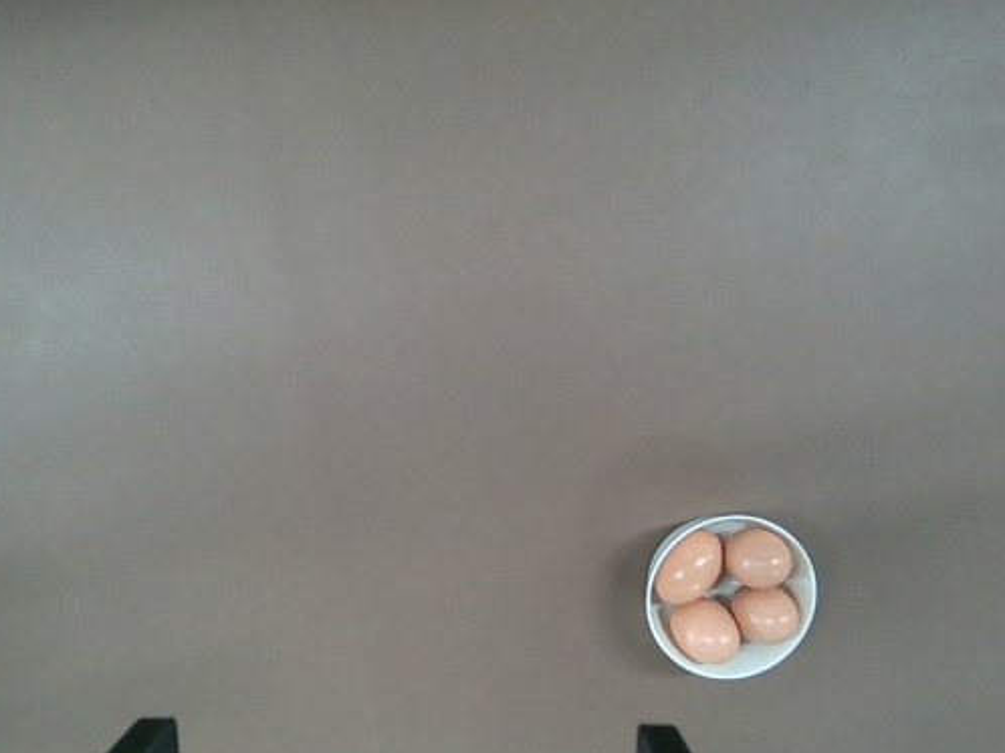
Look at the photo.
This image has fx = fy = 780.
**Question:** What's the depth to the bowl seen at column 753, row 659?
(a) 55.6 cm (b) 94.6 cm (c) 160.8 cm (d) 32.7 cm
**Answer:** (a) 55.6 cm

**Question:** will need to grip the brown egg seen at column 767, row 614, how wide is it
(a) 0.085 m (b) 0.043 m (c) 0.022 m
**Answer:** (b) 0.043 m

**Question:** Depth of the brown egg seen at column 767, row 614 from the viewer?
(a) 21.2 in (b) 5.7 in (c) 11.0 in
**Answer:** (a) 21.2 in

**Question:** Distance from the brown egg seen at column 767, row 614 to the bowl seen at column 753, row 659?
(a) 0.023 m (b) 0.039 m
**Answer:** (b) 0.039 m

